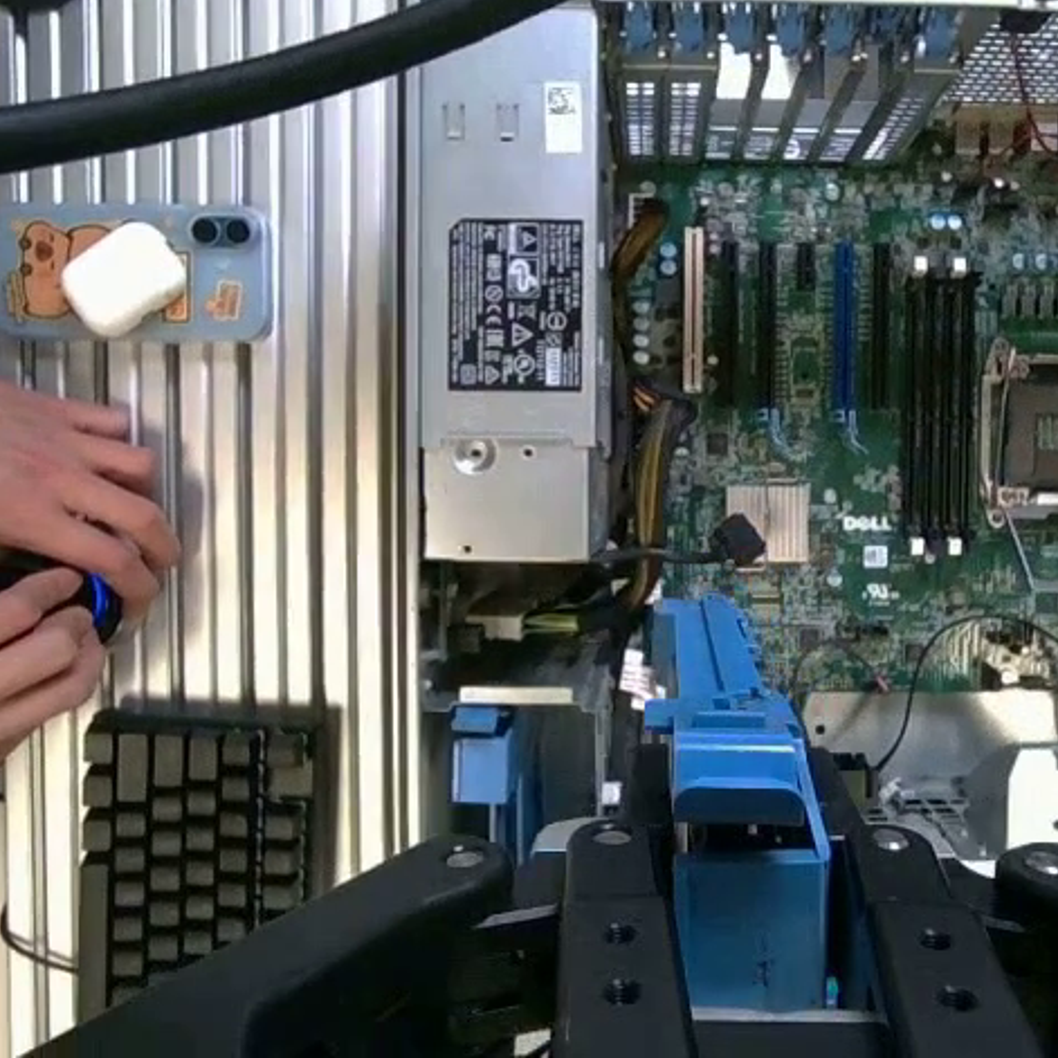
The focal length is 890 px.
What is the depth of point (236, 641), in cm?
50.7
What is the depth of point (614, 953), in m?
0.083
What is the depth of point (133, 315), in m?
0.472
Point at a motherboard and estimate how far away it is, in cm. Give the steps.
Location: (940, 356)
Endpoints: (916, 152), (924, 686)
Span in pixels = sqrt((924 - 916)^2 + (686 - 152)^2) = 534 px
Physical span ≈ 29.5 cm
Distance = focal length * physical span / span in pixels = 890 * 29.5 / 534 = 49.2 cm
